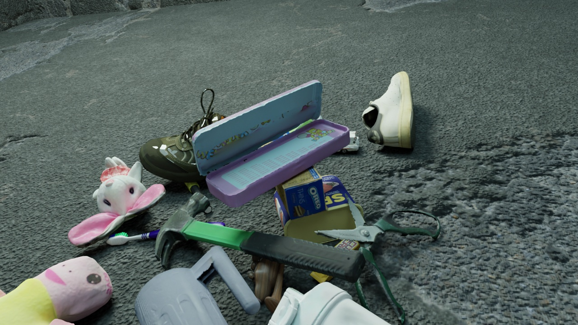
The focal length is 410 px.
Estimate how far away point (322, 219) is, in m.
0.594
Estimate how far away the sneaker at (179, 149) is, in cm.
73.1
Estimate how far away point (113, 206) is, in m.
0.660
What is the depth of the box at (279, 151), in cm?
55.7
